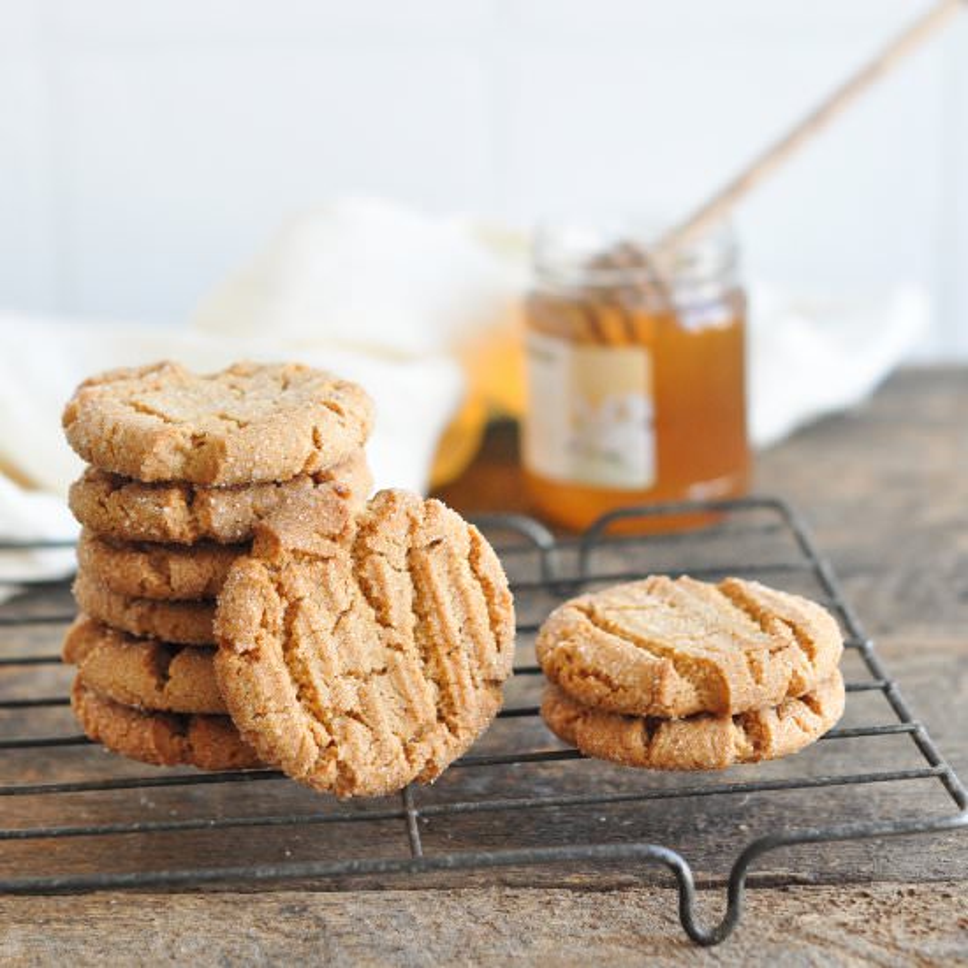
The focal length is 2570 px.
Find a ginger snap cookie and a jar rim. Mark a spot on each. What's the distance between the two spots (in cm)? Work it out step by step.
Ginger snap cookie: at (215, 423), depth: about 63.5 cm
Jar rim: at (638, 245), depth: about 84.0 cm
Gap across the image: about 13.2 cm
Depth gap = 84.0 - 63.5 = 20.5 cm
Distance = sqrt(gap across the image^2 + depth gap^2) = sqrt(13.2^2 + 20.5^2) = 24.4 cm
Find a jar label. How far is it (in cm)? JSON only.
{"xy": [590, 414], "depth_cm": 83.2}
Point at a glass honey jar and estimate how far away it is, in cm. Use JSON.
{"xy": [632, 377], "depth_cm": 82.4}
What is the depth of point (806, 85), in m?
1.058
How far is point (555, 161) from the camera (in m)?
1.069
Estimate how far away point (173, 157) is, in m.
1.067
